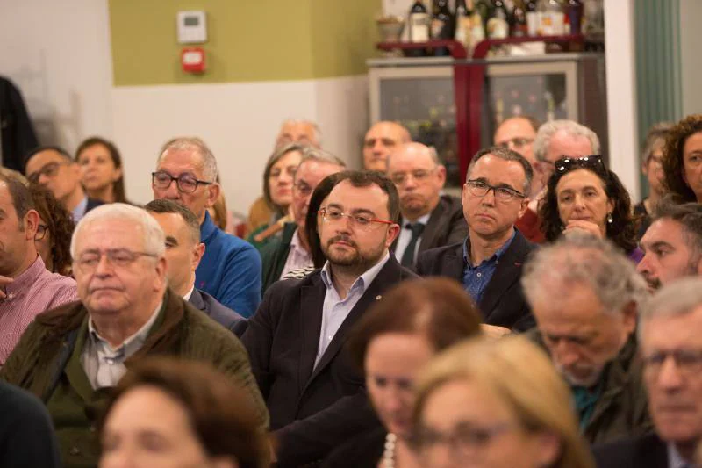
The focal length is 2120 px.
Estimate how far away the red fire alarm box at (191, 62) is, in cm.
1193.8
